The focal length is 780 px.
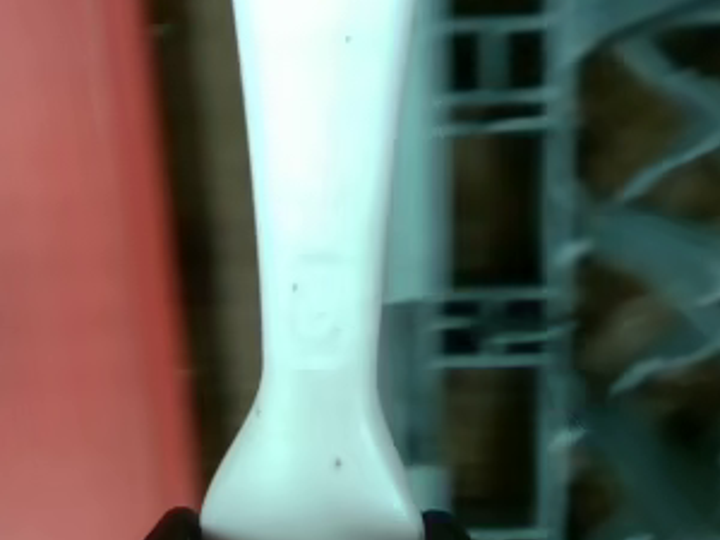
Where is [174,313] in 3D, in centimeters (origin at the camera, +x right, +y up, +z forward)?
(-5.5, -1.3, 22.8)

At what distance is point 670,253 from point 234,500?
6.73 inches

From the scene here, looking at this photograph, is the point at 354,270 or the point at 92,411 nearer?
the point at 354,270

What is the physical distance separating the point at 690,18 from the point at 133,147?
0.507 ft

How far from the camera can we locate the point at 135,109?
215 millimetres

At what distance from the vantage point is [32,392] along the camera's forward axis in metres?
0.237

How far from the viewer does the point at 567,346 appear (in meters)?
0.223

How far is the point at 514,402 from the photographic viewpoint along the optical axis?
0.229m

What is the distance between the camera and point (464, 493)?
0.777 feet

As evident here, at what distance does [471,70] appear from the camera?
207mm

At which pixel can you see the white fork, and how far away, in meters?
(318, 193), 0.079 meters

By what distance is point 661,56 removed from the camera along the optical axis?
0.209m

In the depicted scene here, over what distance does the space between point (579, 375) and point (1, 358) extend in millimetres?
174

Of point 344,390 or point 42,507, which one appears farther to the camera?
point 42,507

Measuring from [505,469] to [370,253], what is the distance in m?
0.170

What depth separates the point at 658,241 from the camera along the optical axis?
0.728 feet

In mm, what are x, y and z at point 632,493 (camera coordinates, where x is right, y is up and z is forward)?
(79, -65, 234)

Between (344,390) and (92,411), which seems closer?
(344,390)
